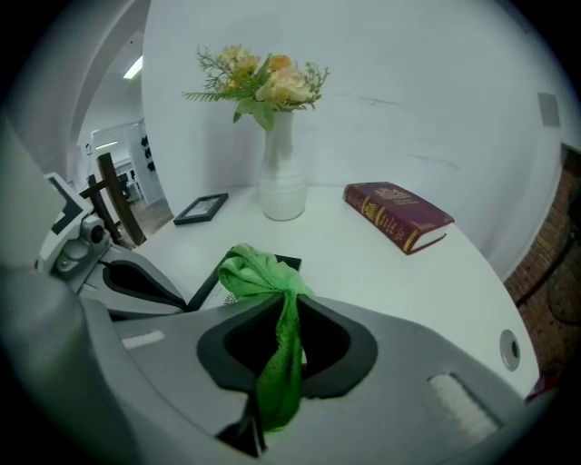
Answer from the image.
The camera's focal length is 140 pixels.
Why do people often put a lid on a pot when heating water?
A lid keeps the heat in, so the water boils faster.
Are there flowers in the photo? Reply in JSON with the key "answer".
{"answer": "yes"}
Which one is less deep in the scene, point (309,203) or the green cloth at (255,272)? Answer in a sentence.
In this photo, of point (309,203) and the green cloth at (255,272), the one closer to the camera is the green cloth at (255,272).
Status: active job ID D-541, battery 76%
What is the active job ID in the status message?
D-541
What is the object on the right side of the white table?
A book
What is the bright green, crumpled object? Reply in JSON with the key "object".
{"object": "cloth"}
